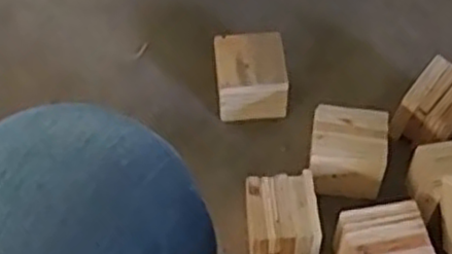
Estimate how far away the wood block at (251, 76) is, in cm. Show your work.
Endpoints: (250, 33), (250, 120)
Actual size: about 12.4 cm
Size in pixels = 120 - 33 = 87 px
Focal length: about 750 px
Distance = focal length * actual size / size in pixels = 750 * 12.4 / 87 = 106.9 cm
